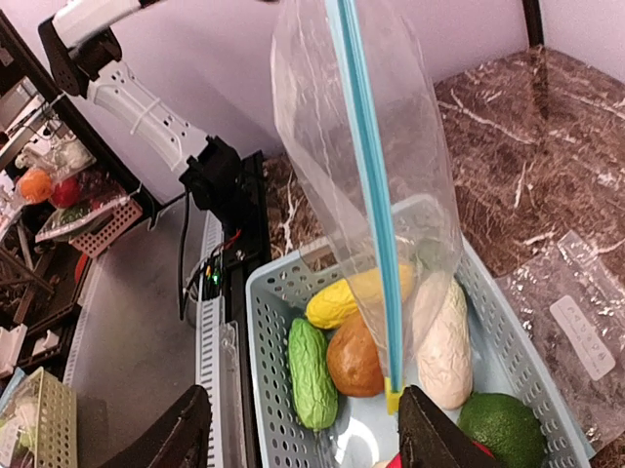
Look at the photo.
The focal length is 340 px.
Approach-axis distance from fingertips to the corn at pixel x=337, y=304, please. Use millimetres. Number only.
200

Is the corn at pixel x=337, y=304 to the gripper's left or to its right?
right

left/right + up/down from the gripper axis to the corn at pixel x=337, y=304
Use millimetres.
right 32, then down 114

